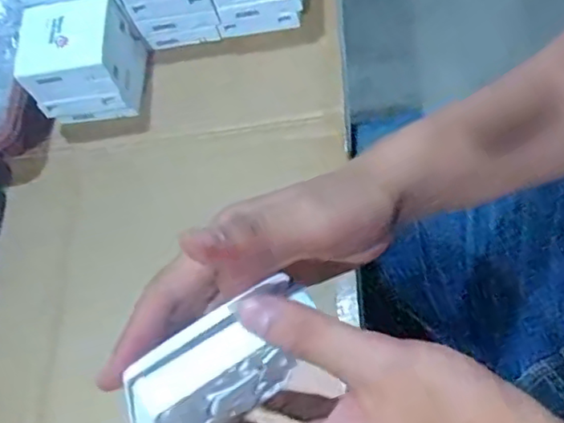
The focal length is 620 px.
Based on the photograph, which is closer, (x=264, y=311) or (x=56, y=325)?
(x=264, y=311)

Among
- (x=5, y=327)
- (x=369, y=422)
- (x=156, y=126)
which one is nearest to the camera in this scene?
(x=369, y=422)

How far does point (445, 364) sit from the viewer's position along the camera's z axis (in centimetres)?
25.0

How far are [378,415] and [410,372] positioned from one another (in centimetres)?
2.2

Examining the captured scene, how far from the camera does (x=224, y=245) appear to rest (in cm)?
25.3

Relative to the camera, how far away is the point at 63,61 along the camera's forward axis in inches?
23.24

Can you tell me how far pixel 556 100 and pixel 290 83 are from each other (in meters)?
0.317

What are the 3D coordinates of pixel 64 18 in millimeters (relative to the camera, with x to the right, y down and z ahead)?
(-197, -176, 605)

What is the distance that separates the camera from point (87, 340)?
58.0cm

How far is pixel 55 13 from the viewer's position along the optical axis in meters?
0.611

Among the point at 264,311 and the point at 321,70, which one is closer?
the point at 264,311

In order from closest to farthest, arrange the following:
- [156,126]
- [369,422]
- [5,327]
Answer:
[369,422] → [5,327] → [156,126]

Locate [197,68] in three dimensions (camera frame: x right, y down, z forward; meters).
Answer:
(-0.085, -0.146, 0.659)

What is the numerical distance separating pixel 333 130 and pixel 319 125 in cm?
1.5

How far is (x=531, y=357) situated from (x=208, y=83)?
0.413 m

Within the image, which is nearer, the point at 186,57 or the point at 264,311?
the point at 264,311

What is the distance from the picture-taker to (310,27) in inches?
25.80

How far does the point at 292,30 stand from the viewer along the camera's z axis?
656 millimetres

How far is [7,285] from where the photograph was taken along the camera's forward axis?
57.7 centimetres

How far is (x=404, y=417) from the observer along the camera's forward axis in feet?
0.798

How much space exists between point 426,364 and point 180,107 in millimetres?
454

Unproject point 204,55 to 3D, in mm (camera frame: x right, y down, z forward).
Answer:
(-78, -160, 665)

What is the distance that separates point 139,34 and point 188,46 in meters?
0.049
